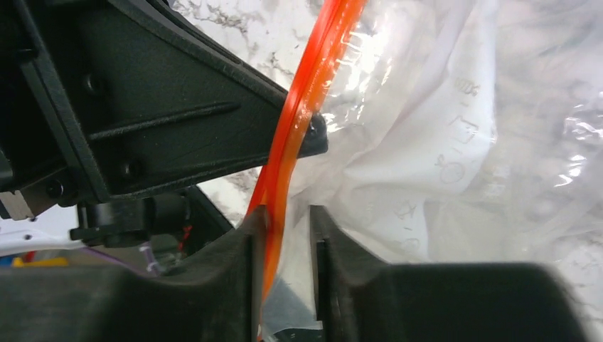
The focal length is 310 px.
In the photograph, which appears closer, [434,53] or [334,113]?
[434,53]

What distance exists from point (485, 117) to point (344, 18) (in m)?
0.237

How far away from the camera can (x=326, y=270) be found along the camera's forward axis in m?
0.084

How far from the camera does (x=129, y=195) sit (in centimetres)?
10.7

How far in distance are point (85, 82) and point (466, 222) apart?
29.6 centimetres

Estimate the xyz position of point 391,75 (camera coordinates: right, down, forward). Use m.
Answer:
(0.092, -0.102, 0.323)

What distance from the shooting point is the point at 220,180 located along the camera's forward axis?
0.438 meters

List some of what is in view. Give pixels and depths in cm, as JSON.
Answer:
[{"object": "zipper", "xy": [306, 107], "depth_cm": 10.6}]

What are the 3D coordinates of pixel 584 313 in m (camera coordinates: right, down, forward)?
(0.219, 0.109, 0.238)

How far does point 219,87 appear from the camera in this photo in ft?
0.347

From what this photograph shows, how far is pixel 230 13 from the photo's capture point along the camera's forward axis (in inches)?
17.57

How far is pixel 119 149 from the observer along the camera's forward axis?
0.109 m

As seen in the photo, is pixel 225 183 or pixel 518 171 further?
pixel 225 183

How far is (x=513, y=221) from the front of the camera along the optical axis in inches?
10.37

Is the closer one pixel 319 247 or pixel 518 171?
pixel 319 247

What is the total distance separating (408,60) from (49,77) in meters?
0.304

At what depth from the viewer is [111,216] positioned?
341mm

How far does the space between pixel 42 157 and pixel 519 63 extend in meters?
0.335
